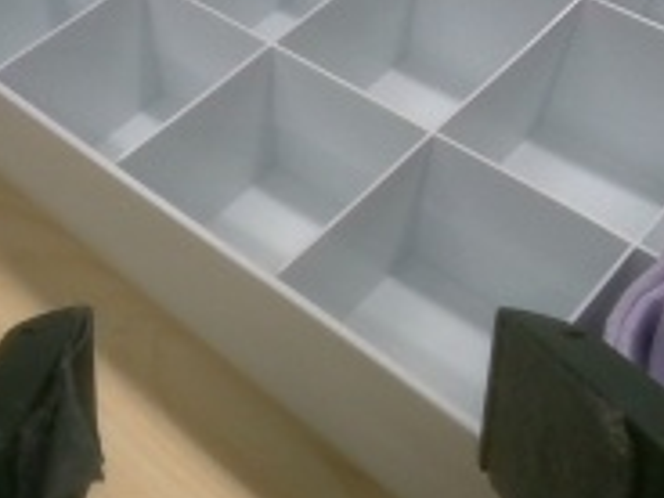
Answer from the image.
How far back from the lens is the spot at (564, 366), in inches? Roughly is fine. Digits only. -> 3
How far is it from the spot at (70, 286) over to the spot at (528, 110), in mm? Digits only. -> 169
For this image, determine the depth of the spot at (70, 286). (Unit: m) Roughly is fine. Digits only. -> 0.26
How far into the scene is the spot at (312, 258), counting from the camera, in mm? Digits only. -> 210
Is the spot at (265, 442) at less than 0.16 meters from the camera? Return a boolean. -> false
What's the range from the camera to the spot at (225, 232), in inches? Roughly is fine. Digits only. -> 11
